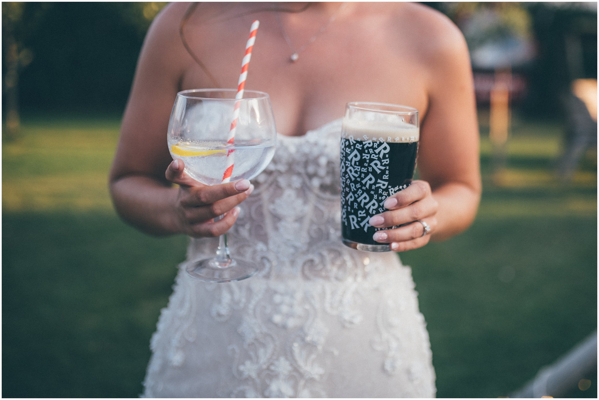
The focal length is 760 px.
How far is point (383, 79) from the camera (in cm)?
97.5
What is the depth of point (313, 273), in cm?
97.4
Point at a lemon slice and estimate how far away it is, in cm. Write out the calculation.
Location: (193, 153)
Endpoints: (170, 150), (226, 153)
Size in pixels = √((226 - 170)² + (153 - 150)²) = 56 px
True size ≈ 5.6 cm
Distance = focal length · true size / size in pixels = 760 · 5.6 / 56 = 76.0 cm
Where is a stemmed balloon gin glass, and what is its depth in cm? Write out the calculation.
Location: (221, 155)
Endpoints: (221, 89), (221, 281)
Size in pixels = 281 - 89 = 192 px
True size ≈ 19.7 cm
Distance = focal length · true size / size in pixels = 760 · 19.7 / 192 = 78.0 cm
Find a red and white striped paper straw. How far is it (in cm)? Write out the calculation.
Location: (239, 97)
Endpoints: (224, 181), (256, 20)
Size in pixels = √((256 - 224)² + (181 - 20)²) = 164 px
True size ≈ 16.8 cm
Distance = focal length · true size / size in pixels = 760 · 16.8 / 164 = 77.9 cm
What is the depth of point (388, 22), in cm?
99.4
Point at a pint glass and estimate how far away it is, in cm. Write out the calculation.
Location: (374, 165)
Endpoints: (355, 248), (387, 104)
Size in pixels = √((387 - 355)² + (248 - 104)²) = 148 px
True size ≈ 15.8 cm
Distance = focal length · true size / size in pixels = 760 · 15.8 / 148 = 81.1 cm
